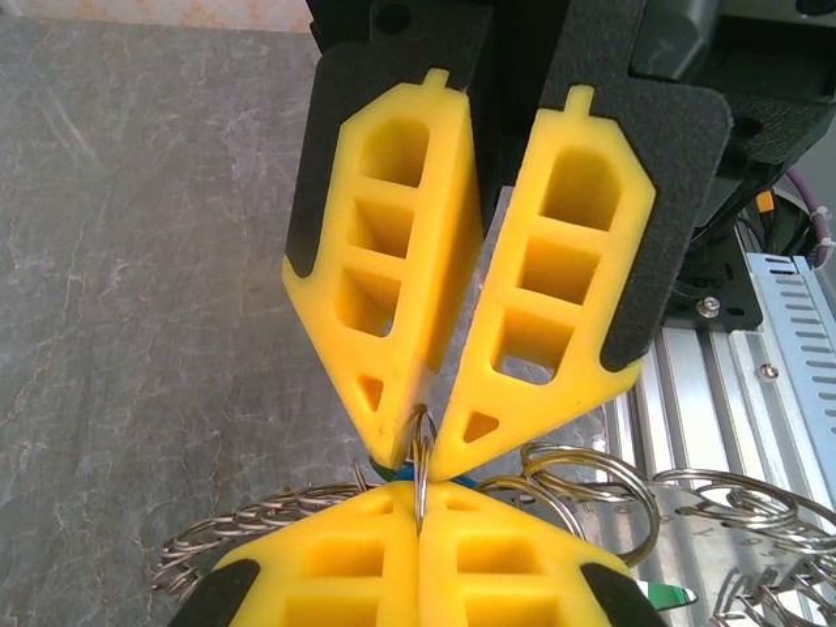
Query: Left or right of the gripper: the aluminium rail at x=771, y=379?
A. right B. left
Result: A.
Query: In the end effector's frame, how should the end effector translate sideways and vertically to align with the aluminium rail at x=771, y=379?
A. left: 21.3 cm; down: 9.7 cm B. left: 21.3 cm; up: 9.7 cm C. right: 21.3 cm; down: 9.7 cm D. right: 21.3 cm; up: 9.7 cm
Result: C.
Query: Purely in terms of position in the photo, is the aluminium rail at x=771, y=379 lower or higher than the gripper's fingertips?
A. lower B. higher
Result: B.
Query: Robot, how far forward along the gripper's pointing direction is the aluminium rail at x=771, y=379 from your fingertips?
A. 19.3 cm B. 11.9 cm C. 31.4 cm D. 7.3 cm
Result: A.
